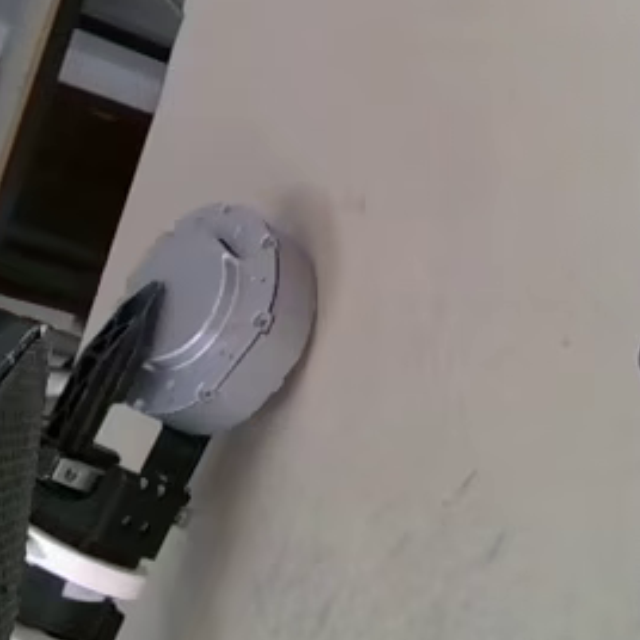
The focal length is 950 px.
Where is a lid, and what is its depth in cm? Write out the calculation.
Location: (208, 294)
Endpoints: (220, 433), (225, 204)
Span in the image = √((225 − 220)² + (433 − 204)²) = 229 px
True span ≈ 8.9 cm
Depth = focal length × true span ÷ span in the image = 950 × 8.9 ÷ 229 = 36.9 cm
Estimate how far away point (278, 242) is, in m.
0.35
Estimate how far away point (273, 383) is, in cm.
34.5
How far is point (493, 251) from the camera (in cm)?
25.9
